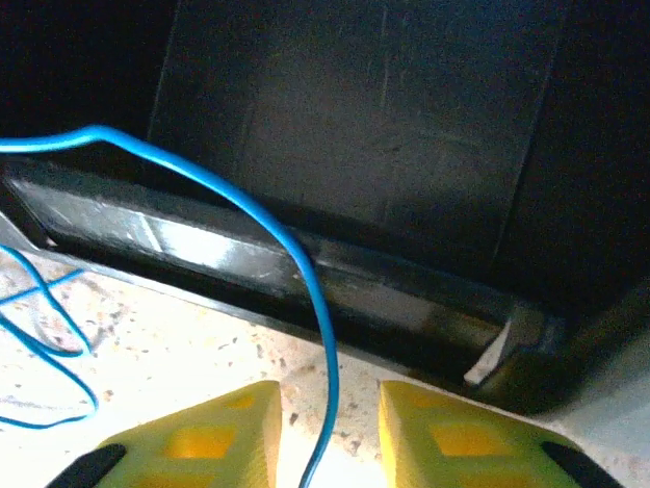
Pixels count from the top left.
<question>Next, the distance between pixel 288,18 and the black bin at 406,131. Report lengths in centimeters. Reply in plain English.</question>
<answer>roughly 4.3 centimeters</answer>
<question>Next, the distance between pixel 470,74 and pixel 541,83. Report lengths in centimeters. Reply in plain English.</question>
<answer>roughly 1.6 centimeters</answer>
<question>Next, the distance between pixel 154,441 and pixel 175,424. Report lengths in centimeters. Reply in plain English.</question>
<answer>roughly 0.6 centimeters</answer>
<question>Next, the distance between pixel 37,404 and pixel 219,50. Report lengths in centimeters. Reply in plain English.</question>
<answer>roughly 12.0 centimeters</answer>
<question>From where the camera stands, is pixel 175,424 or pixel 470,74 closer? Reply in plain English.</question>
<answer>Pixel 175,424 is closer.</answer>
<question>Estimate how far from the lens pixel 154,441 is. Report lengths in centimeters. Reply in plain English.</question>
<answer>6.5 centimeters.</answer>
